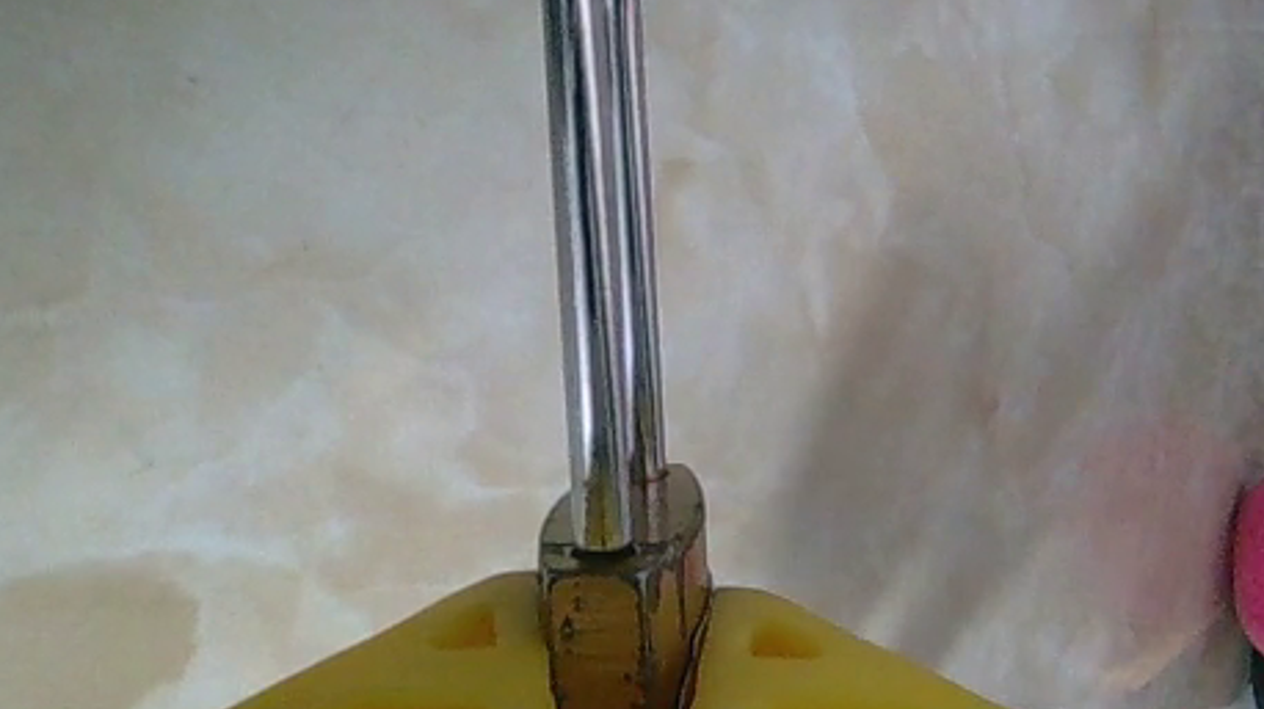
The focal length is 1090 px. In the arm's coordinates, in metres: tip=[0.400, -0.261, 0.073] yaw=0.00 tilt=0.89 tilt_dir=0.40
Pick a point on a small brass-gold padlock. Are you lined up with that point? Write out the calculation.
Small brass-gold padlock: at (627, 547)
Where the gripper would land if lowered vertically: (278, 489)
Offset right in the image ~ -0.009 m (measured in the arm's xy plane; from this camera angle, the point appears right of the landing spot)
Offset up in the image ~ 0.015 m (measured in the arm's xy plane; from this camera angle, the point appears below the landing spot)
Image right, in the arm's axes = (cos(yaw), sin(yaw)) = (cos(0.00), sin(0.00)) = (1.000, 0.000)
Image up, in the arm's axes = (-sin(yaw), cos(yaw)) = (0.000, 1.000)
Move = offset right * image right + offset up * image up = -0.009 * (1.000, 0.000) + 0.015 * (0.000, 1.000) = (-0.009, 0.015) m
Goal = tip + move = (0.400, -0.261) + (-0.009, 0.015) = (0.391, -0.246) m
Length of the move = sqrt((-0.009)**2 + 0.015**2) = 0.017 m
Lined up (within 0.02 m)? 0.017 < 0.02, so yes
